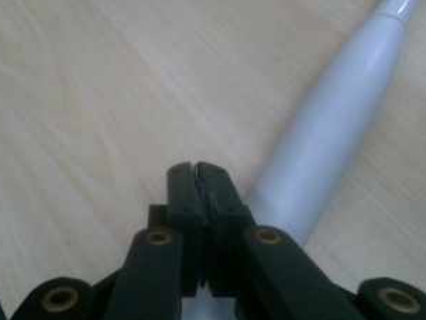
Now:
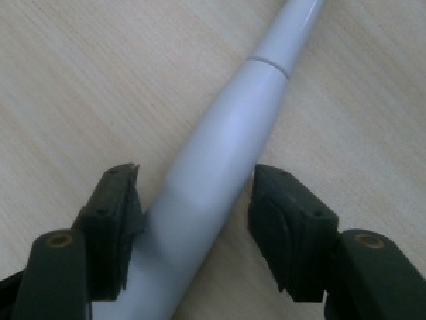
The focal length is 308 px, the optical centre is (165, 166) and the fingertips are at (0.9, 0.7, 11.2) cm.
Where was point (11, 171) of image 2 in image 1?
[139, 101]
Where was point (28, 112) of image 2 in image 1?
[160, 59]
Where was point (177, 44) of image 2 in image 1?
[288, 20]
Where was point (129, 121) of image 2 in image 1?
[247, 71]
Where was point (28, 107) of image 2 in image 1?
[160, 57]
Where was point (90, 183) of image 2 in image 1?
[210, 115]
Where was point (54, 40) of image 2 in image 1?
[187, 13]
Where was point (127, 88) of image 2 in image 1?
[246, 47]
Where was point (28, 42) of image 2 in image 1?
[166, 14]
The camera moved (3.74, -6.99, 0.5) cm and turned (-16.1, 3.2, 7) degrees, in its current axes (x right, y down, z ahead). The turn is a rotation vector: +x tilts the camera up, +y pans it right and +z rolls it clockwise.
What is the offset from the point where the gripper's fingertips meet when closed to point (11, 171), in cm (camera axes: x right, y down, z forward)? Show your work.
Same point in image 1: (139, 101)
Lens distortion: small
Without the rotation = (139, 101) rotated by (16.1, -3.2, -7) degrees = (103, 7)
Shift in y = 7 - 171 = -164 px
Pixels from centre = 7 - 166 = -159 px
Depth = (focal length · move down - pixels from centre · move ahead) / shift = (308 · (-6.99) - (-159) · 0.5) / (-164) = (-2152.92 - (-79.5)) / (-164) = -2073.42 / (-164) = 12.6 cm
Right of the camera = (x - centre x) · depth / focal length = (11 - 165) · 12.6 / 308 = -6.3 cm
Down from the camera = (y - centre y) · depth / focal length = (171 - 166) · 12.6 / 308 = 0.2 cm
Offset = (right, down, depth) - fingertips = (-6.3, 0.2, 12.6) - (0.9, 0.7, 11.2) = (-7.2, -0.5, 1.4) cm
Would closing now pinch that exact spot? no
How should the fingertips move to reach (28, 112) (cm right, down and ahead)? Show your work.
Same point in image 1: (160, 59)
Lens distortion: small
Without the rotation = (160, 59) rotated by (16.1, -3.2, -7) degrees = (120, -49)
Shift in y = -49 - 112 = -161 px
Pixels from centre = -49 - 166 = -215 px
Depth = (focal length · move down - pixels from centre · move ahead) / shift = (308 · (-6.99) - (-215) · 0.5) / (-161) = (-2152.92 - (-107.5)) / (-161) = -2045.42 / (-161) = 12.7 cm
Right of the camera = (x - centre x) · depth / focal length = (28 - 165) · 12.7 / 308 = -5.6 cm
Down from the camera = (y - centre y) · depth / focal length = (112 - 166) · 12.7 / 308 = -2.2 cm
Offset = (right, down, depth) - fingertips = (-5.6, -2.2, 12.7) - (0.9, 0.7, 11.2) = (-6.5, -2.9, 1.5) cm
Would closing now pinch that exact spot? no
